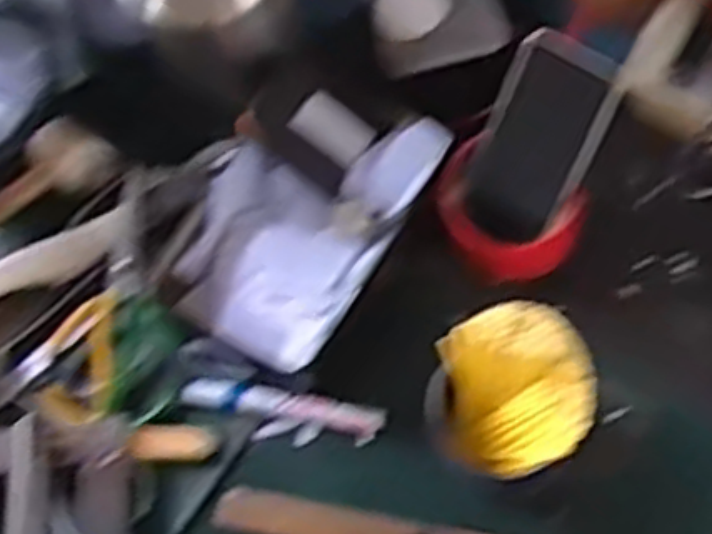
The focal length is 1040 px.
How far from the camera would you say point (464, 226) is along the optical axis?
30.00 inches

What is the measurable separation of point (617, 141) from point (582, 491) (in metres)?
0.28

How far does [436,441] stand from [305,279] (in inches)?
6.03

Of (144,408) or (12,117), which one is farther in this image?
(12,117)

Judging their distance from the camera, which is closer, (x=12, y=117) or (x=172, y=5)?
(x=172, y=5)

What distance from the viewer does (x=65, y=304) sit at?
83.7 cm

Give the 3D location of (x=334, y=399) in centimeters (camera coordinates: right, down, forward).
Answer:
(-1.5, 9.7, 77.5)

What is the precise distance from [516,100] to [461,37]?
119 mm

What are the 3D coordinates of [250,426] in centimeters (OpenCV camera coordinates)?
(-7.6, 11.7, 78.7)

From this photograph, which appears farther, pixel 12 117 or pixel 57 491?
pixel 12 117

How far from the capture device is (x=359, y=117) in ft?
2.69

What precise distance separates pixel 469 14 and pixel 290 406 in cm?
34.6

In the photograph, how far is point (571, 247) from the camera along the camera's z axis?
31.20 inches

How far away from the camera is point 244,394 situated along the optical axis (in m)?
0.78

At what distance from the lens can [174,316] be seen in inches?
31.65

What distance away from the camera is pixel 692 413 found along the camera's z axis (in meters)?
0.74

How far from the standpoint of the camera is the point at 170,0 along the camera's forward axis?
0.76 metres

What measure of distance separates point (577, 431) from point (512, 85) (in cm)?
25.6

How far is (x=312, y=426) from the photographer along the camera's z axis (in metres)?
0.78

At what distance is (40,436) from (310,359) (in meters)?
0.20

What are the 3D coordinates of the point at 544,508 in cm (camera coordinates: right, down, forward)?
(13.5, 17.2, 73.2)
